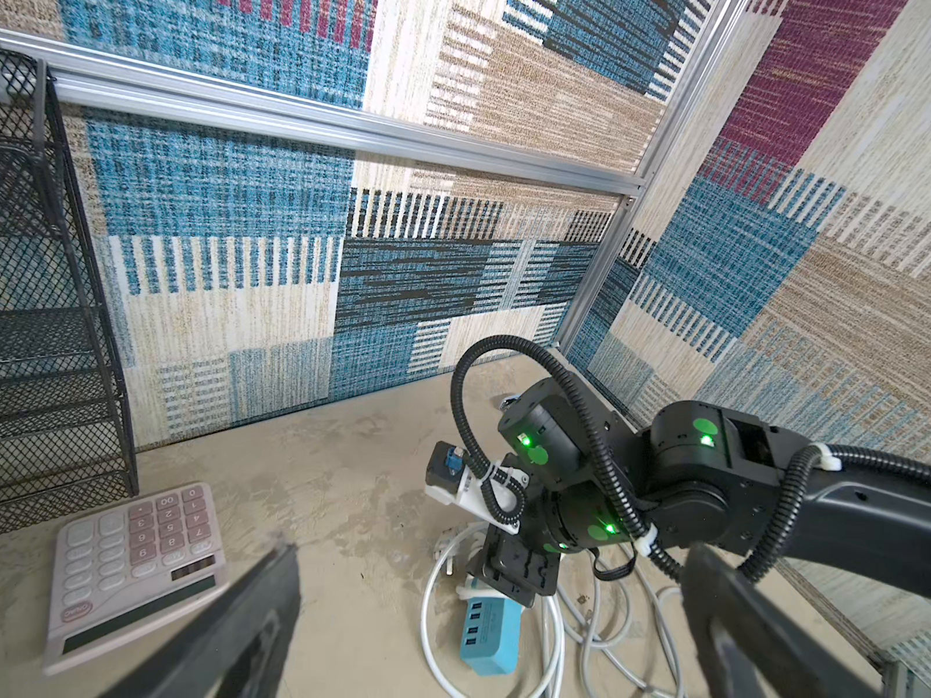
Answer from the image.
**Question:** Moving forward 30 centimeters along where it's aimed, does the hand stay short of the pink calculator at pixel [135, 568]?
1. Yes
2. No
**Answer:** 2. No

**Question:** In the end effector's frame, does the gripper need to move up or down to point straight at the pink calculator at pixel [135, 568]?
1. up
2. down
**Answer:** 2. down

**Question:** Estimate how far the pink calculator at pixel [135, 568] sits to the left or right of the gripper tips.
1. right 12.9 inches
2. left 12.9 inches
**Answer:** 2. left 12.9 inches

